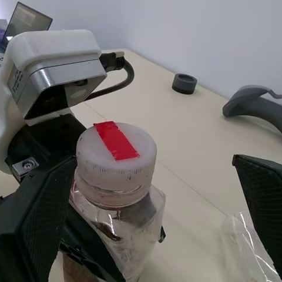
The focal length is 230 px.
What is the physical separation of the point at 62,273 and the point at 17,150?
14.1cm

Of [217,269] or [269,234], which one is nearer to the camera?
[269,234]

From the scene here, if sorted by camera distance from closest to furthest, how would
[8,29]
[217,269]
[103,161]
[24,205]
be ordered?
[24,205], [103,161], [217,269], [8,29]

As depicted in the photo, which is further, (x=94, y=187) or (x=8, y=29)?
(x=8, y=29)

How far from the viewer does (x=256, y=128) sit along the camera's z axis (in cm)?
56.9

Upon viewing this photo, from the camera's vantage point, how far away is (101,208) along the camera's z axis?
110mm

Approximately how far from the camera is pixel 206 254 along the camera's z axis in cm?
27.1

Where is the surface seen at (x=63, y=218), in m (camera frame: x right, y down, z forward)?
(-0.028, 0.027, 0.081)

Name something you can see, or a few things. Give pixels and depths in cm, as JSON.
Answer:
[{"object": "bottle", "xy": [114, 194], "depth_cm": 10.4}]

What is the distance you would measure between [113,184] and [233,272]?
0.773ft

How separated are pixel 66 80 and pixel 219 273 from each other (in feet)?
0.853

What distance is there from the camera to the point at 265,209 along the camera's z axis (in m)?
0.081

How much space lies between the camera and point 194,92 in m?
0.678

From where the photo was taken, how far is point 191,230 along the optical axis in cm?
29.2

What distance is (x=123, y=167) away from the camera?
9.7cm

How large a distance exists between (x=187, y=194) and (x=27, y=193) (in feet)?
0.987

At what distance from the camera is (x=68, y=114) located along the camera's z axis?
6.39 inches

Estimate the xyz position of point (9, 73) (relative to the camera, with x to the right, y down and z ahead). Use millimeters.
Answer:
(-64, -33, 109)
